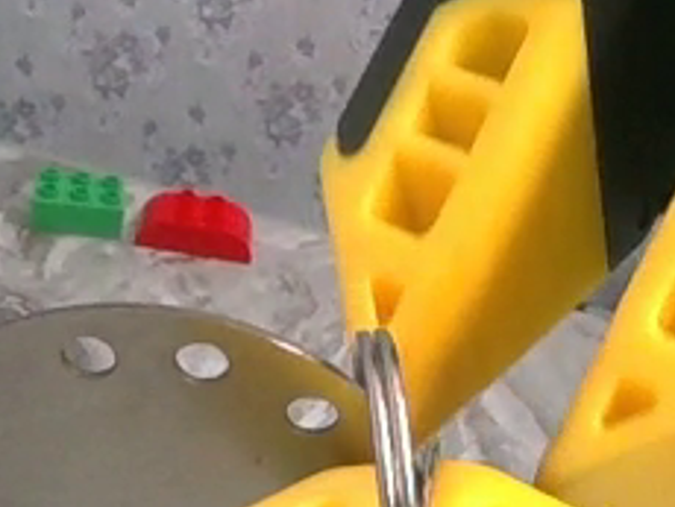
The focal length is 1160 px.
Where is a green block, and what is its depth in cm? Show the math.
Location: (71, 203)
Endpoints: (30, 199), (124, 207)
Span in the image = sqrt((124 - 30)^2 + (207 - 199)^2) = 94 px
Actual span: about 4.8 cm
Distance from the camera = focal length * actual span / span in the image = 1160 * 4.8 / 94 = 59.2 cm
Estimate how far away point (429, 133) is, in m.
0.159
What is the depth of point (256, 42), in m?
0.721
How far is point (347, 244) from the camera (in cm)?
15.0
